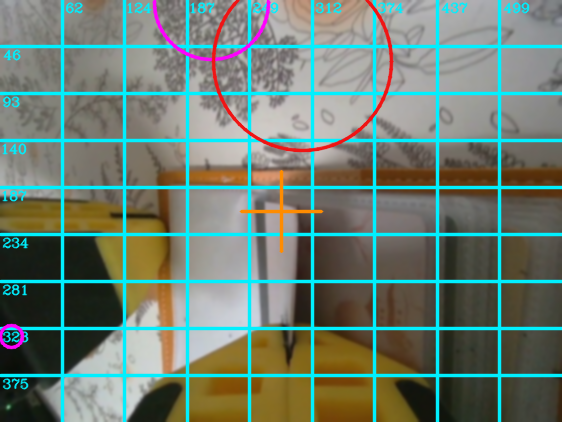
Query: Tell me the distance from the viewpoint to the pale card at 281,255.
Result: It's roughly 0.108 metres from the lens.
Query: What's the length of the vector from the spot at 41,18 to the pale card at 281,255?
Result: Just about 0.239 metres.
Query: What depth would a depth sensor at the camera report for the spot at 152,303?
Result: Estimated at 0.179 metres.
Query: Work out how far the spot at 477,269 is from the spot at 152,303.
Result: I'd say 0.156 metres.
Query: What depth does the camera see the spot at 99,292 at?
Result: Depth: 0.122 metres.
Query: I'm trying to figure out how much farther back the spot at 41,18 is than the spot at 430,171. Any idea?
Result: The spot at 41,18 is 0.131 metres farther back.
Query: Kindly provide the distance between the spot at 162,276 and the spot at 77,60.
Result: Just about 0.139 metres.
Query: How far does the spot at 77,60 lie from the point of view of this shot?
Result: Approximately 0.199 metres.
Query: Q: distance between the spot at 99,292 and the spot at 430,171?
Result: 0.116 metres or so.
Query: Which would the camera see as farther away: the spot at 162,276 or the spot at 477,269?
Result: the spot at 162,276
